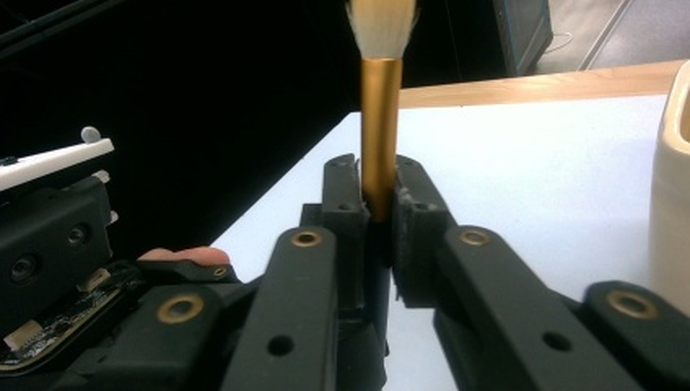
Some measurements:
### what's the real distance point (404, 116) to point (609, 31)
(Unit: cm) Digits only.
201.9

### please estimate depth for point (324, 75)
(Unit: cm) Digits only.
136.4

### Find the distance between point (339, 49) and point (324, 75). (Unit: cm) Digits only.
12.7

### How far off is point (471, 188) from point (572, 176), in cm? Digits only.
8.0

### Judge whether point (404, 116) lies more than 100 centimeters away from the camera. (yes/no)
No

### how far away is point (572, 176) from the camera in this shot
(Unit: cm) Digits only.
28.8

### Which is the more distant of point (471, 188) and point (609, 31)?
point (609, 31)

